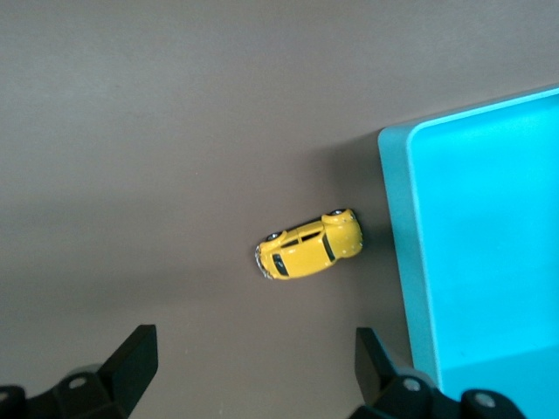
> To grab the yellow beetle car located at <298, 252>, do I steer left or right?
right
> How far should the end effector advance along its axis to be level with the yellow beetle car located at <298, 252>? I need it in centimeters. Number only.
16.1
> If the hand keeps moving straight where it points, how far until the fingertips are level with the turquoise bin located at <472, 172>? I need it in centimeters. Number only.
18.4
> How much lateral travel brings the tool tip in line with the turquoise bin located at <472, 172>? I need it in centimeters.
right 20.6
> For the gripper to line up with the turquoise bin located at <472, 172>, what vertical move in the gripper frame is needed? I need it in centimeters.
up 7.8
